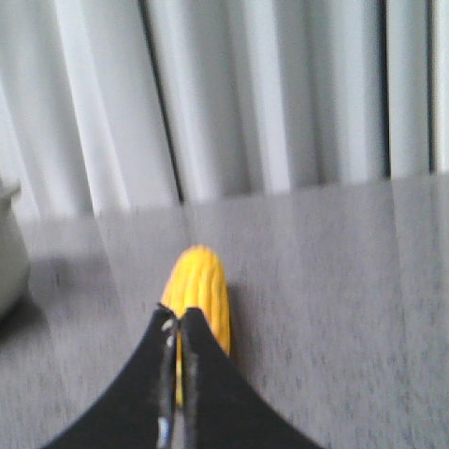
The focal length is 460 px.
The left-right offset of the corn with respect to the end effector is 0.015 m to the right.
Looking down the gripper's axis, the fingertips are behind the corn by 0.182 m.
